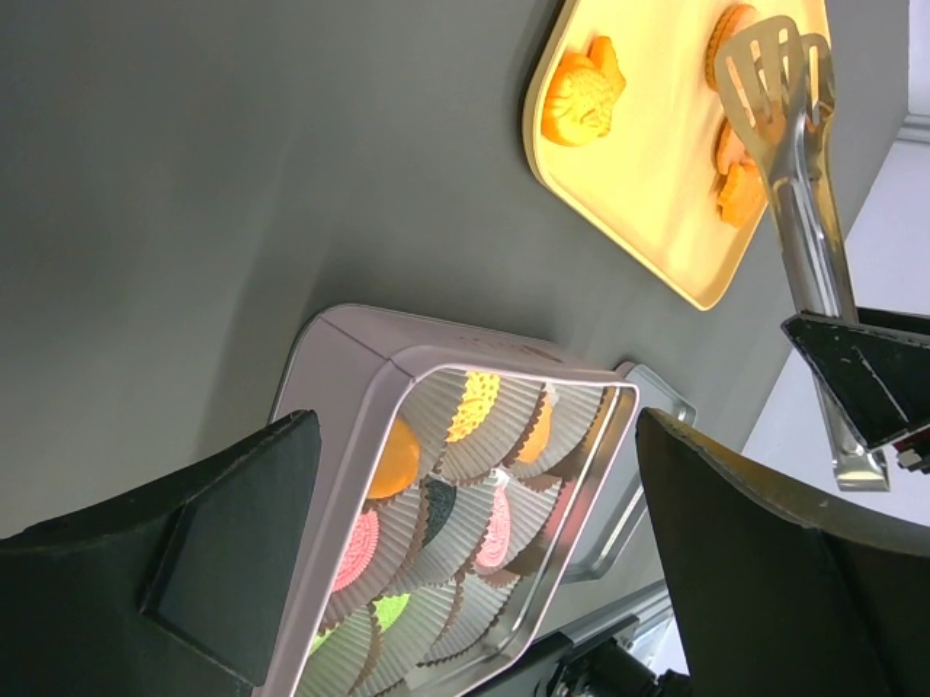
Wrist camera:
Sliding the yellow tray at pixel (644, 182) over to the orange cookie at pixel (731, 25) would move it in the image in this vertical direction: up.
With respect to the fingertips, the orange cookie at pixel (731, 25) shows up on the right side of the frame.
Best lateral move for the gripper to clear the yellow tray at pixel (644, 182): left.
